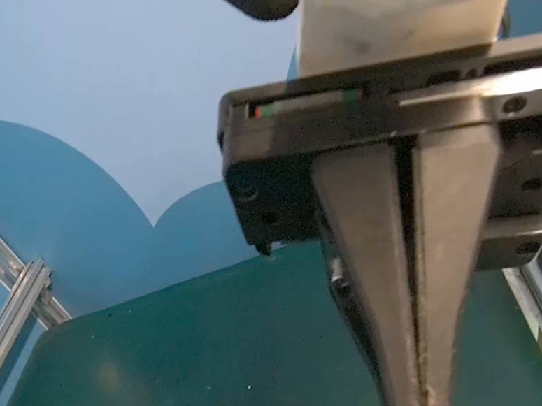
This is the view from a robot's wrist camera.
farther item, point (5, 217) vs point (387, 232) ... point (5, 217)
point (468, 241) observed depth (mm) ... 112
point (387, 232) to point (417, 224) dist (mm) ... 7
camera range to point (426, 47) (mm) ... 133
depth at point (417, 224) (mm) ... 115
